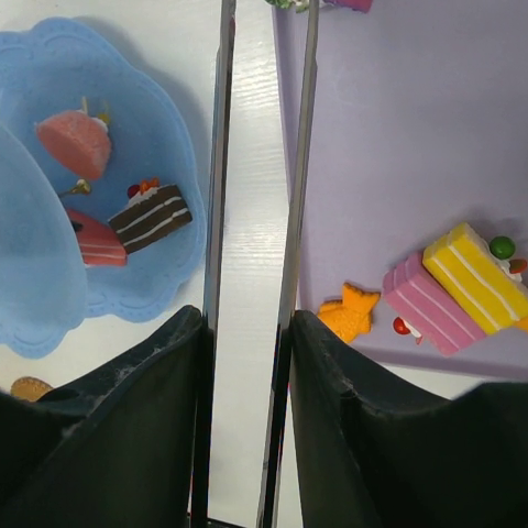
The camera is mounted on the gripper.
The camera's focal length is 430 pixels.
| the yellow striped toy cake slice @ (460, 261) maximum length (mm) | 67 |
| the pink striped slice @ (414, 294) maximum length (mm) | 70 |
| the yellow striped toy cake slice @ (460, 261) measured width (mm) | 34 |
